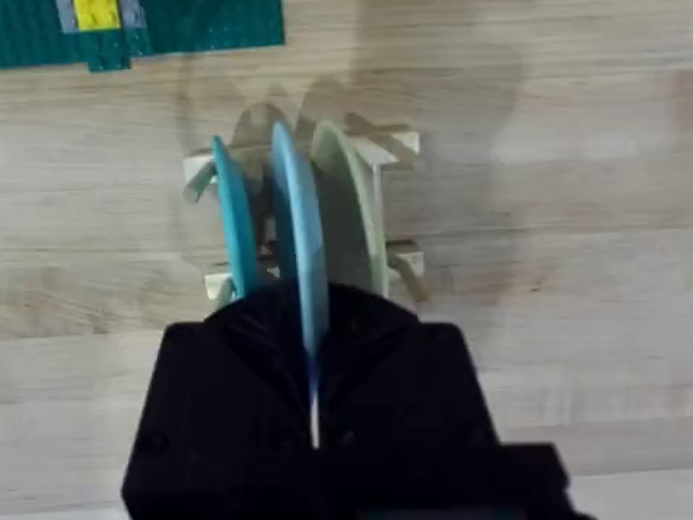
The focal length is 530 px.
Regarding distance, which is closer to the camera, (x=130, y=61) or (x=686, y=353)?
(x=130, y=61)

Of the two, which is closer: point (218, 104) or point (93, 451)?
point (218, 104)

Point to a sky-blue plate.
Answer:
(298, 233)

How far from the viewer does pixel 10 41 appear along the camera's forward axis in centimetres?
25.7

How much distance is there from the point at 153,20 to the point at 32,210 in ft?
0.41

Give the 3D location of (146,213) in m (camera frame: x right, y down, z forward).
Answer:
(-0.115, -0.027, 0.296)

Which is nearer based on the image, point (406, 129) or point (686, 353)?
point (406, 129)

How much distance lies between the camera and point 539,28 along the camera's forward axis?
0.28 m

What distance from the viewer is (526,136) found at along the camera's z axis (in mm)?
304

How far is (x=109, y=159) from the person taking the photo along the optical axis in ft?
0.93

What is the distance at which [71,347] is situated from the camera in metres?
0.32

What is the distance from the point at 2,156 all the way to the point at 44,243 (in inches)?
2.07

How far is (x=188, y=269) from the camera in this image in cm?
31.0

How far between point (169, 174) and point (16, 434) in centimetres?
20.8

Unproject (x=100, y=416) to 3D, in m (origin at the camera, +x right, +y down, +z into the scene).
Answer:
(-0.162, 0.103, 0.338)

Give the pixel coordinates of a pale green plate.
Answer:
(352, 210)

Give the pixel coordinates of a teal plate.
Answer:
[233, 217]

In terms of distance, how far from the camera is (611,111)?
0.30 meters

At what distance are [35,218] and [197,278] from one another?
9.7cm

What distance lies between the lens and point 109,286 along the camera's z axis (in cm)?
30.8
